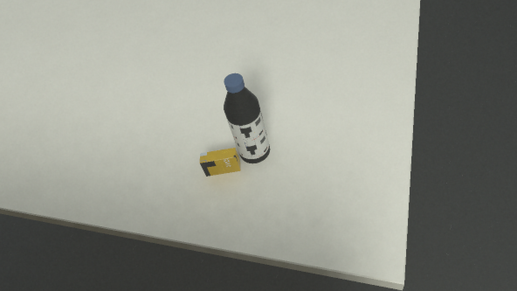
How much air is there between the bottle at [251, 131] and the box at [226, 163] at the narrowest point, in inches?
0.2
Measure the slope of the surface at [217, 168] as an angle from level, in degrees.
90
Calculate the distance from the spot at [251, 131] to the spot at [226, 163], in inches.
3.4
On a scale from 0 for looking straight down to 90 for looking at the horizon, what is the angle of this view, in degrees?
38
